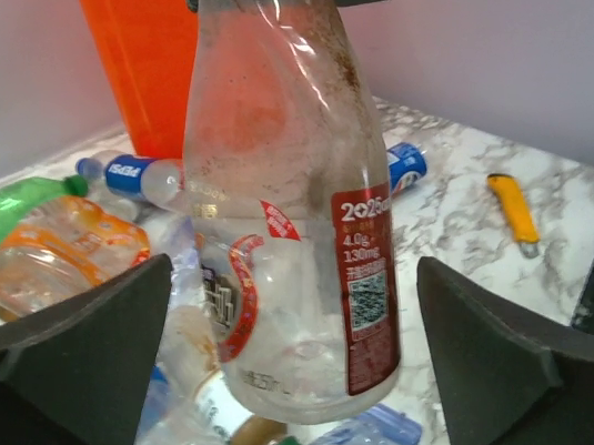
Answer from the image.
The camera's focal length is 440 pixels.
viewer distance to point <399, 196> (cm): 59.6
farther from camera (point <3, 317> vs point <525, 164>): point <525, 164>
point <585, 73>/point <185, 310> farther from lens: point <585, 73>
